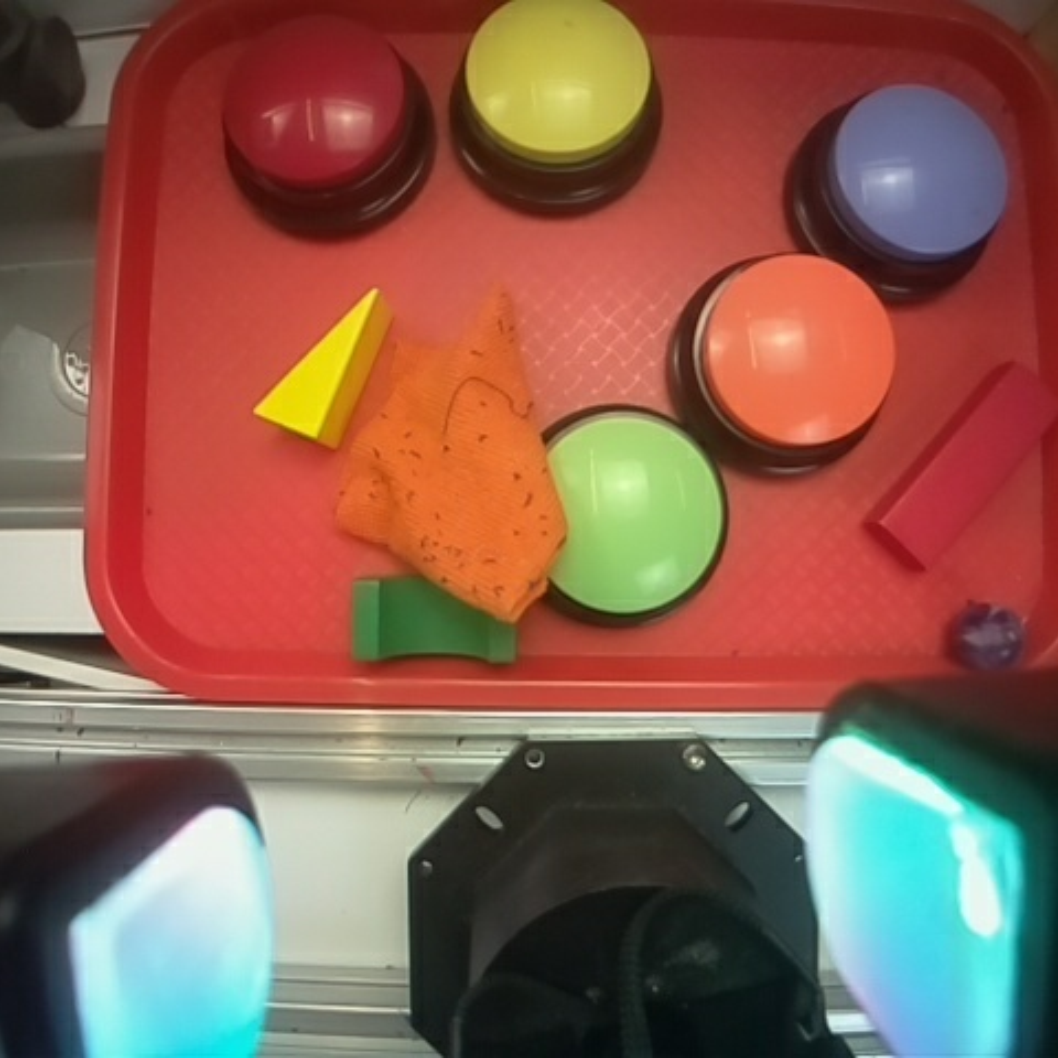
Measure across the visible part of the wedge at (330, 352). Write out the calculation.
Real size ≈ 5.0 cm
Endpoints: (295, 432), (350, 309)
Apparent size = √((350 - 295)² + (432 - 309)²) = 135 px
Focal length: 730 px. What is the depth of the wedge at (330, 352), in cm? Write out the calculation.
Distance = focal length · real size / apparent size = 730 · 5.0 / 135 = 27.0 cm
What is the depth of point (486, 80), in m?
0.267
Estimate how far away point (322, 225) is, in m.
0.287
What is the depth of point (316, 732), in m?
0.289
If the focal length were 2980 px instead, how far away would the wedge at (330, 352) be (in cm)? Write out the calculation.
Distance = focal length · real size / apparent size = 2980 · 5.0 / 135 = 110.4 cm
